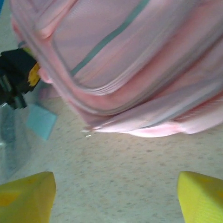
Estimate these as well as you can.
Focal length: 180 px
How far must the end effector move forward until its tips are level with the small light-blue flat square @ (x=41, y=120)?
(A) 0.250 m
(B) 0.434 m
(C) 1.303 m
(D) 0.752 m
(A) 0.250 m
